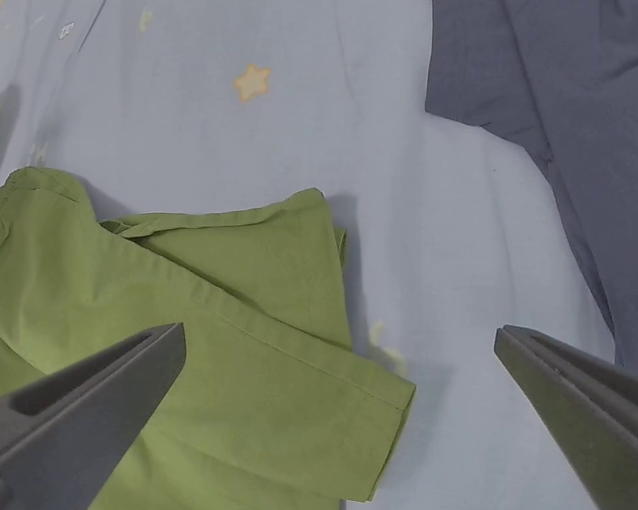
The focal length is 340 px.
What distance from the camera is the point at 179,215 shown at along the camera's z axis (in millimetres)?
243

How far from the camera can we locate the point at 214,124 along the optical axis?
257 mm

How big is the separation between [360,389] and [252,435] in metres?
0.07

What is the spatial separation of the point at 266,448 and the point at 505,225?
0.18 metres

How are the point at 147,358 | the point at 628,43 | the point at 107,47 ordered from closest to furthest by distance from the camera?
the point at 147,358, the point at 628,43, the point at 107,47

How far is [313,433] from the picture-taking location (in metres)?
0.18

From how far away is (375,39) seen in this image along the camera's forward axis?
0.22 meters

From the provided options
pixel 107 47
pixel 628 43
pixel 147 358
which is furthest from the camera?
pixel 107 47

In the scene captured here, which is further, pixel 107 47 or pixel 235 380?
pixel 107 47

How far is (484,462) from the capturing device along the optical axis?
0.550ft

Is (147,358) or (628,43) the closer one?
(147,358)

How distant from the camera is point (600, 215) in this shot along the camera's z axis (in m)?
0.15

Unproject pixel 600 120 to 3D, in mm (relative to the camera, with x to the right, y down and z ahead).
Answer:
(162, -68, 148)

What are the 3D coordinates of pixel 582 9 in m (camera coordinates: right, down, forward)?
(0.187, -0.159, 0.157)

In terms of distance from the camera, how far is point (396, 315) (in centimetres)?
19.3

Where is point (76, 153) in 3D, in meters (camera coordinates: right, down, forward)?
(-0.269, -0.098, 0.320)

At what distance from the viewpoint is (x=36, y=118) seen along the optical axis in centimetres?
37.7

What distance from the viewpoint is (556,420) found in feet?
0.23

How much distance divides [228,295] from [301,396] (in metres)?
0.07

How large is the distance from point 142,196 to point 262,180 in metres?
0.12

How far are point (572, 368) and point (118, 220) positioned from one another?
30.4 centimetres

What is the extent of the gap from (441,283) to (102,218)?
288 millimetres

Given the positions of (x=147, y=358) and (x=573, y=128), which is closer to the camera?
(x=147, y=358)
